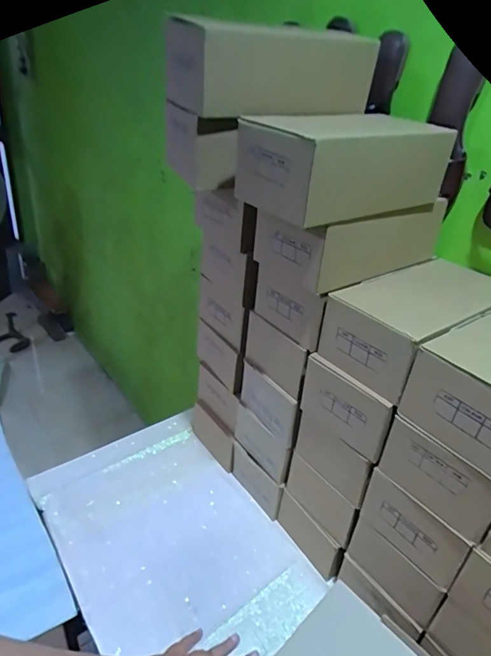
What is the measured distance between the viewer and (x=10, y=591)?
69.7cm

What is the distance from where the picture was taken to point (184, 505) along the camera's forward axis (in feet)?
2.847

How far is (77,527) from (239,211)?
24.85 inches

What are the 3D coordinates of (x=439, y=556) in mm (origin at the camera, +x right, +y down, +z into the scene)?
(242, 285, 548)

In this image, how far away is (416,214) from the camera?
0.637 meters

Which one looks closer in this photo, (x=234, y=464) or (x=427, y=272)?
(x=427, y=272)

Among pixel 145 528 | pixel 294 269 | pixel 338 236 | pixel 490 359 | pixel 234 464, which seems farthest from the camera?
pixel 234 464

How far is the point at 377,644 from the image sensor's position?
0.561 meters

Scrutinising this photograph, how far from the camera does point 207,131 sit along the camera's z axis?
0.560 metres

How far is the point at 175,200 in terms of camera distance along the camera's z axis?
1313mm

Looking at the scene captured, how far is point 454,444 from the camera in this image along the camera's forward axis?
493 mm

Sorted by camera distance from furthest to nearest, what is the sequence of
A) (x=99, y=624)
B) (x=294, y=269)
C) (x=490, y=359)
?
(x=99, y=624), (x=294, y=269), (x=490, y=359)

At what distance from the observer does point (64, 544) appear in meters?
0.778

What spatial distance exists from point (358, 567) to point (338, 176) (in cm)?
58.2

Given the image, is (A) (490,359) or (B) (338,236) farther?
(B) (338,236)

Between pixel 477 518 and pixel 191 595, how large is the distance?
1.524 feet

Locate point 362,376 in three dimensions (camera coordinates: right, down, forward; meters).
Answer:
(0.154, 0.064, 0.575)

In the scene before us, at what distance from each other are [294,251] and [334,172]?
0.133 metres

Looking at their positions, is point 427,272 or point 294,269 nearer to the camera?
point 294,269

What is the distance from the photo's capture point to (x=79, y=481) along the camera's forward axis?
0.882 m

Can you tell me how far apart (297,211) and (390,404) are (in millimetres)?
262

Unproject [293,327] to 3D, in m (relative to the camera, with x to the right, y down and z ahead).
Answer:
(0.072, 0.000, 0.658)

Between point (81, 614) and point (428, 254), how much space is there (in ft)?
2.598
